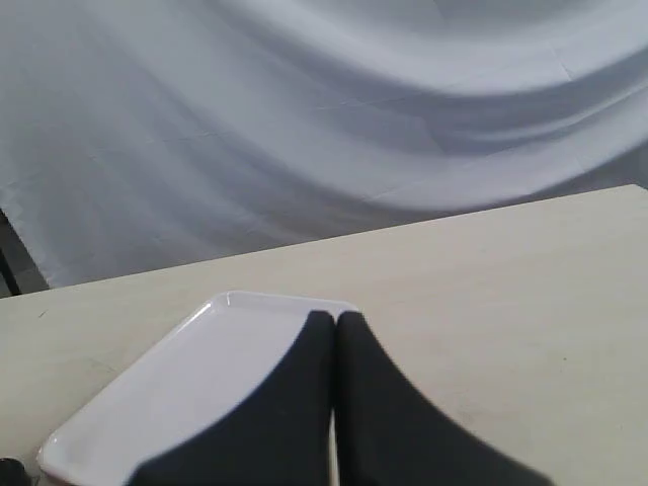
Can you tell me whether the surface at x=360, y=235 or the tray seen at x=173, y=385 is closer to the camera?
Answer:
the tray seen at x=173, y=385
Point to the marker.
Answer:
This photo doesn't show any marker.
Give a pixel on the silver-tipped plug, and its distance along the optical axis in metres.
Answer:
No silver-tipped plug in view, so I can't say.
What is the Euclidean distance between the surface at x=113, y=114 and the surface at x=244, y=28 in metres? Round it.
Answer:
0.24 metres
